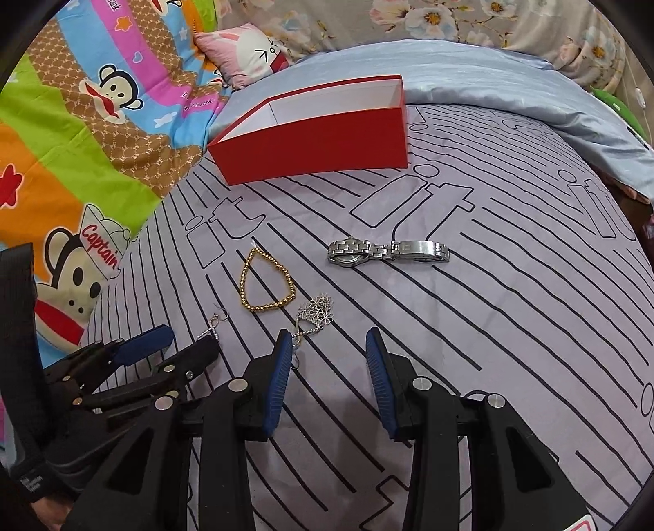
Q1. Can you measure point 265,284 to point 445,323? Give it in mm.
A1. About 129 mm

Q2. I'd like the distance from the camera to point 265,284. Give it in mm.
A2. About 188 mm

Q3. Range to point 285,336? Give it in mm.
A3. About 114 mm

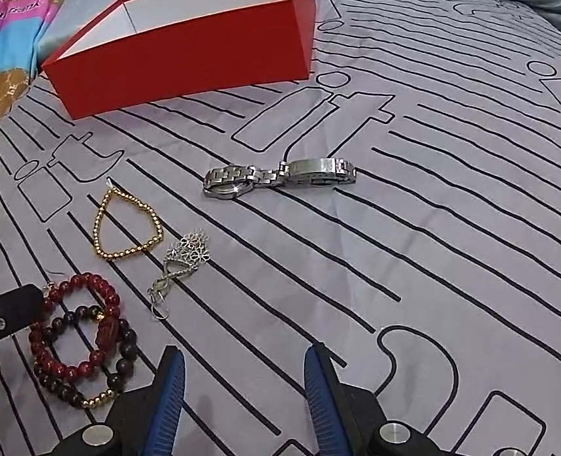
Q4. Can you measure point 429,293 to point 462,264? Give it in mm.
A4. About 22 mm

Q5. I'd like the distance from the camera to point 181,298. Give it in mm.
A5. About 188 mm

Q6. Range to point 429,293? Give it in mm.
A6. About 164 mm

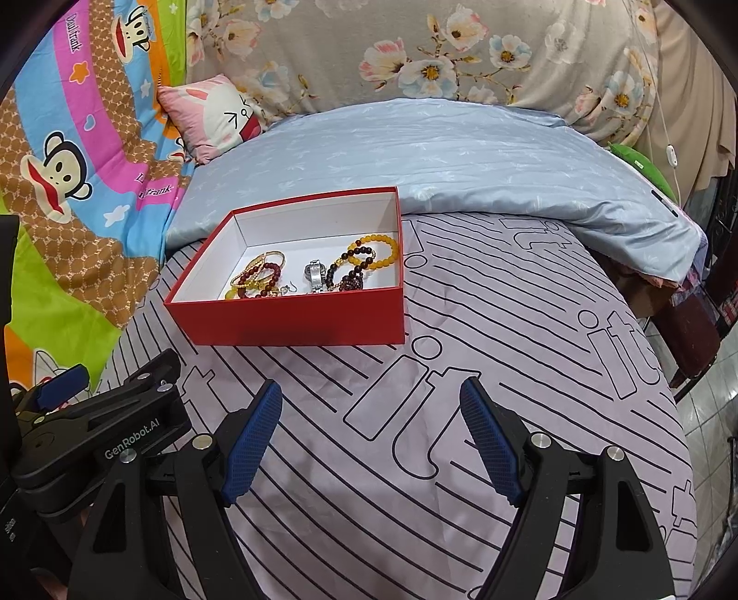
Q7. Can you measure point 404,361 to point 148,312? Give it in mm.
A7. About 358 mm

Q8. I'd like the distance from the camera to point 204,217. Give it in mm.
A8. About 411 mm

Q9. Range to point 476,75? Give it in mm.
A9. About 742 mm

